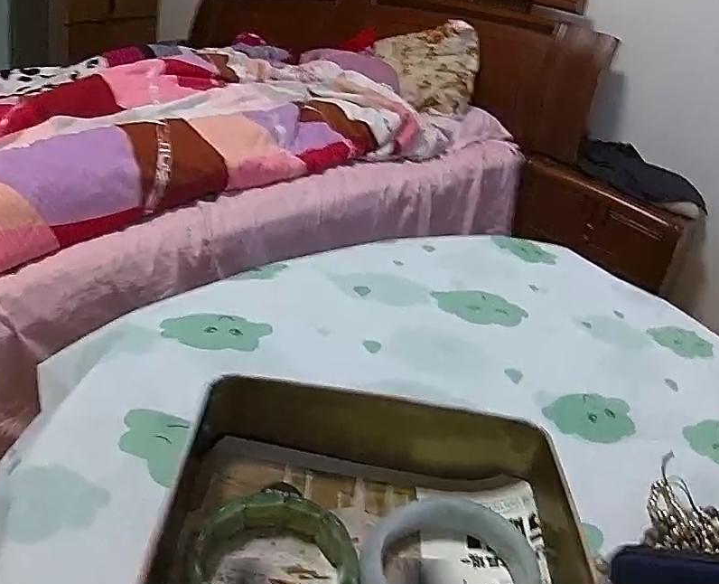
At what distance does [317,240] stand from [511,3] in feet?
4.340

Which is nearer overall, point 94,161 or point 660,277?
point 94,161

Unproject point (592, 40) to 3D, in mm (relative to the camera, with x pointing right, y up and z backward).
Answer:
(744, 864, -1580)

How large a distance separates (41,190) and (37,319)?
0.198 m

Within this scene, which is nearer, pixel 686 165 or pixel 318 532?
pixel 318 532

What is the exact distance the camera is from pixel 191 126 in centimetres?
99.7

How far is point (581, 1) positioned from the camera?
1592 millimetres

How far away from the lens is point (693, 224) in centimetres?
150.4

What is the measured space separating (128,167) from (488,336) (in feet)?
2.235

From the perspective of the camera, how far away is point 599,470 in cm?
27.4

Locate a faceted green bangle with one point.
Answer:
(274, 564)

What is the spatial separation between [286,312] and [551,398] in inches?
6.88

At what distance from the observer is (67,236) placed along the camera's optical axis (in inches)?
28.79

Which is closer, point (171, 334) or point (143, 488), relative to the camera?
point (143, 488)

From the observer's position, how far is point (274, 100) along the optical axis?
127.0 centimetres

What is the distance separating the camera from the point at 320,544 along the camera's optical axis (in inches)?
7.87

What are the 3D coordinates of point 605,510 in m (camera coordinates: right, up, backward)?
(0.128, -0.104, -0.249)

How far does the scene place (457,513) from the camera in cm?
21.6

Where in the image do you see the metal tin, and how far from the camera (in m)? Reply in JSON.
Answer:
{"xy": [572, 523], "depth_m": 0.183}
